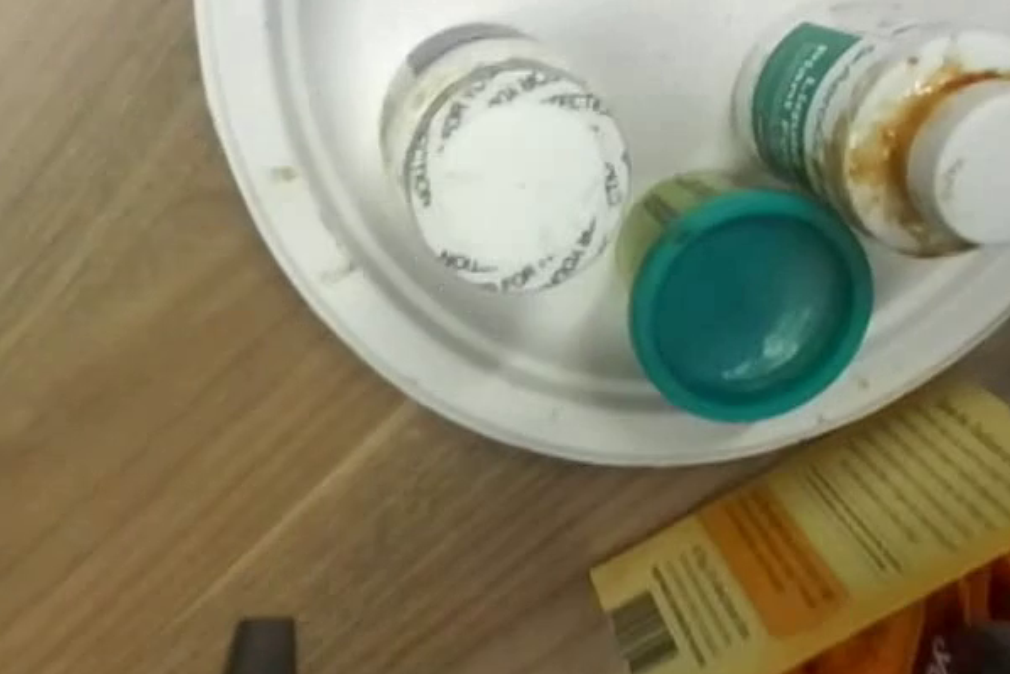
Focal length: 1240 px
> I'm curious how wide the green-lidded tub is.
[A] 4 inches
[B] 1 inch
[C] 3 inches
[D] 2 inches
D
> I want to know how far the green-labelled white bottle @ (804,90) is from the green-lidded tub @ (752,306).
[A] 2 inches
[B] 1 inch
A
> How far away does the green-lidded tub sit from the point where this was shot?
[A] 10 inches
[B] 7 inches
A
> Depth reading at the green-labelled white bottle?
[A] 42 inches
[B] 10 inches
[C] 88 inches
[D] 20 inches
B
